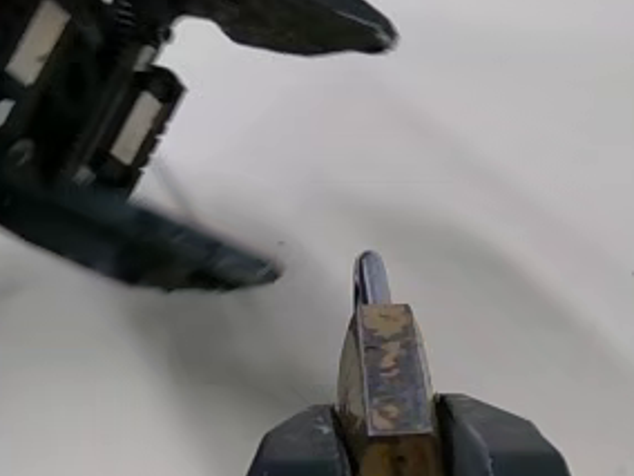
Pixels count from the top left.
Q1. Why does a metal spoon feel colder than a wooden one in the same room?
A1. Metal conducts heat away from your hand faster than wood does.

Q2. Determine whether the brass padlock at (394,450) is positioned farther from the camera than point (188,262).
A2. Nope

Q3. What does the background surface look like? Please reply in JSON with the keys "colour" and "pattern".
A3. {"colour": "white", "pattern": "plain"}

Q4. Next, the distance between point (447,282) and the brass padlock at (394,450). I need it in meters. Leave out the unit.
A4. 0.174

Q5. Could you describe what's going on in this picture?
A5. A worn, brass-coloured padlock with a metal shackle is held between dark gripper fingers at the bottom of the view. Another dark gripper with open jaws reaches in from the upper left. Behind them is a plain, pale surface with soft shadows.

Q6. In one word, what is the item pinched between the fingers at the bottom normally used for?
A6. Locking

